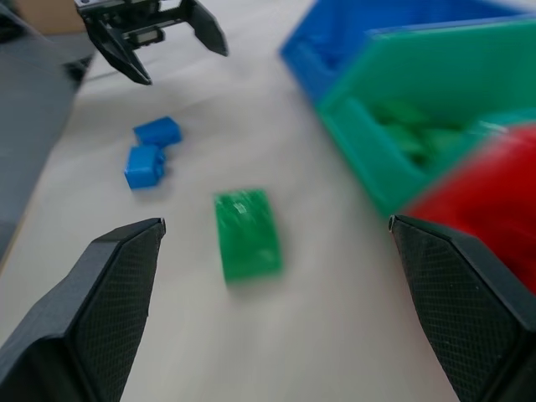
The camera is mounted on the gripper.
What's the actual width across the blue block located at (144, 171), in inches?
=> That'd be about 1.0in.
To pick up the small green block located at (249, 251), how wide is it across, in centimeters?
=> Close to 3.1cm.
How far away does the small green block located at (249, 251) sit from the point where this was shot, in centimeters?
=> 17.0cm or so.
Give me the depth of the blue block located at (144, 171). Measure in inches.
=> That's 8.7in.
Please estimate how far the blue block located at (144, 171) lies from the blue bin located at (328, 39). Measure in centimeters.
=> roughly 21.5cm
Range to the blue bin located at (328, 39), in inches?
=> The camera is 12.3in from the blue bin located at (328, 39).
